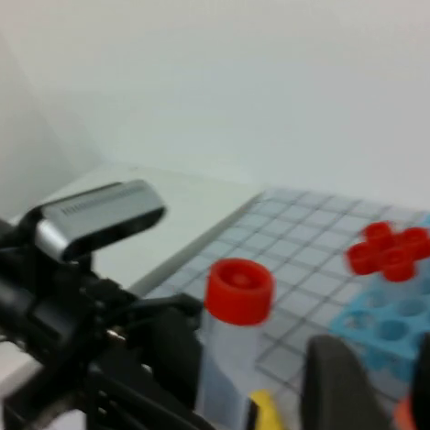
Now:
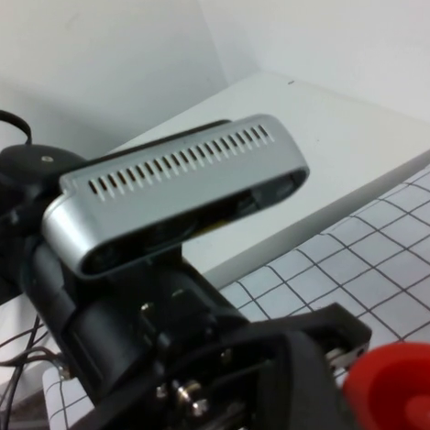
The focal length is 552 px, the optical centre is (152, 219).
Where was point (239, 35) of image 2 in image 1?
[87, 133]
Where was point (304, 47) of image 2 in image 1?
[143, 137]
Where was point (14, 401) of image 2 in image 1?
out of view
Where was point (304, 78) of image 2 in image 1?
[146, 163]
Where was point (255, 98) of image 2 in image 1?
[107, 182]
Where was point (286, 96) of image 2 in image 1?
[133, 178]
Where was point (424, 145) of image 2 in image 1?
[242, 200]
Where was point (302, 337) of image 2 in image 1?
on the gripper
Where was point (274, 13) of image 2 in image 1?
[115, 112]
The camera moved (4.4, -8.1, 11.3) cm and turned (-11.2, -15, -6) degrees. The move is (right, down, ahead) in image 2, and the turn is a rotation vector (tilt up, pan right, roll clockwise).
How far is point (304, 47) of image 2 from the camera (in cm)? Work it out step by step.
In image 1: (143, 137)
Lens distortion: small
Without the rotation = (143, 137) rotated by (11.2, 15, 6) degrees = (309, 24)
Disparity in y = 24 - 47 = -23 px
Pixels from centre = 24 - 219 = -195 px
Depth = (focal length * move down - pixels from centre * move ahead) / disparity = (552 * (-8.1) - (-195) * 11.3) / (-23) = (-4471.2 - (-2203.5)) / (-23) = -2267.7 / (-23) = 98.6 cm
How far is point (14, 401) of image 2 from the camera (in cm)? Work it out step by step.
In image 1: out of view, so can't triangulate
Depth by eye ~ 65.8 cm
